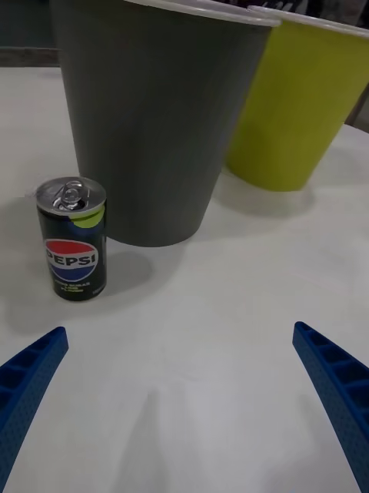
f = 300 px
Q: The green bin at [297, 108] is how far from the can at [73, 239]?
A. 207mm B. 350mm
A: B. 350mm
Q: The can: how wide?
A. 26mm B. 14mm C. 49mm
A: C. 49mm
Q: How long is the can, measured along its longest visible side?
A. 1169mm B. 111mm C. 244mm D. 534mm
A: B. 111mm
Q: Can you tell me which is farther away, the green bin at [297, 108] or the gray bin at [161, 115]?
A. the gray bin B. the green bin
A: B. the green bin
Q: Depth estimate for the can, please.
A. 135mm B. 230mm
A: B. 230mm
